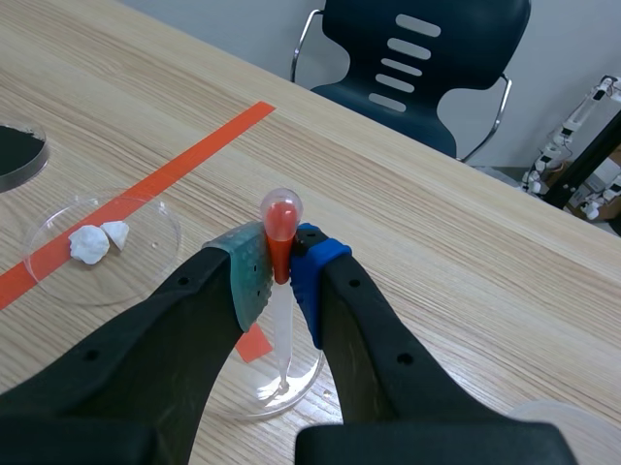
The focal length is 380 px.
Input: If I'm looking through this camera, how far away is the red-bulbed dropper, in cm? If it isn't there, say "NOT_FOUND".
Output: Approx. 10.2 centimeters.
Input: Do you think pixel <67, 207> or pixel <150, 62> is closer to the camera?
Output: Pixel <67, 207>.
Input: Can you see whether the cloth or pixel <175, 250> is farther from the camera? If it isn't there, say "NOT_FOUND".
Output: NOT_FOUND
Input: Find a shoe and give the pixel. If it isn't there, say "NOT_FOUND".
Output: NOT_FOUND
